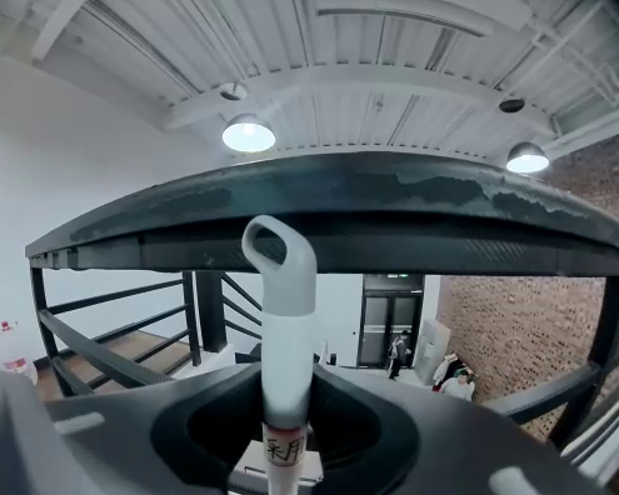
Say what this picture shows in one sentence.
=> A wide-angle view shows a gripper holding a white and grey handle by a dark railing that overlooks a lower floor with people on it.
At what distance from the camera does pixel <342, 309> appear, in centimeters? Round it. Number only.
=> 508
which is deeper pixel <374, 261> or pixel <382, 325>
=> pixel <382, 325>
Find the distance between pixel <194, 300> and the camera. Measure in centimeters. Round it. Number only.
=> 116
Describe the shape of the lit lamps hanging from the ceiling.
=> Rounded domes
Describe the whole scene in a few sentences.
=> A gripper holds a white and grey handle with a loop at its end, in front of a dark railing with worn patches on its top bar. Beyond and below the railing are people near a dark-framed door and a brick wall. Lamps hang from a white ceiling with exposed beams.
